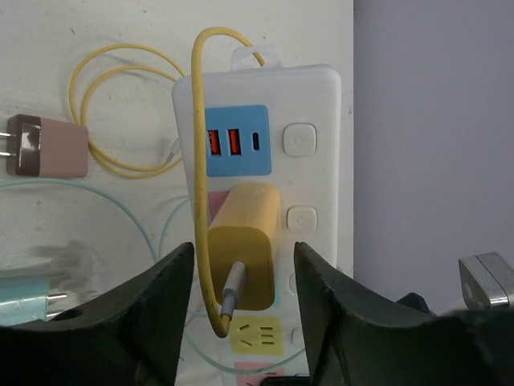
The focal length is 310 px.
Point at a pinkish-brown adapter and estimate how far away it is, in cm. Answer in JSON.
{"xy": [45, 148], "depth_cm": 21.1}
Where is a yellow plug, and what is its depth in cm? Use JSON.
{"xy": [243, 235], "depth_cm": 12.5}
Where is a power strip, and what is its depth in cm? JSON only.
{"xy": [274, 116], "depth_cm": 14.2}
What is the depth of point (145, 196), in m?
0.297
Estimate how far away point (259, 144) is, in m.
0.148
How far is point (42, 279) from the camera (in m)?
0.222
